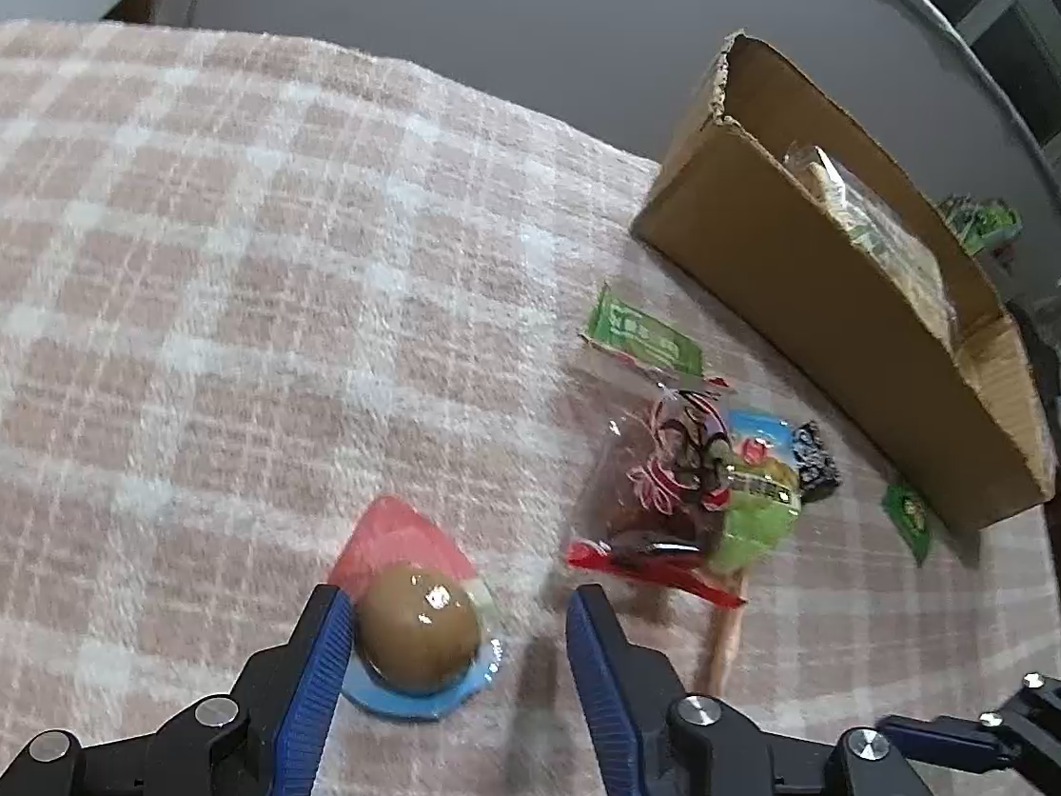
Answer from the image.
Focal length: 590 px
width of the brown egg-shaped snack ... 26 mm
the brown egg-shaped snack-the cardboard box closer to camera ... the brown egg-shaped snack
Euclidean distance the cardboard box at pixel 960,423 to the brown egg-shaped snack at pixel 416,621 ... 236 mm
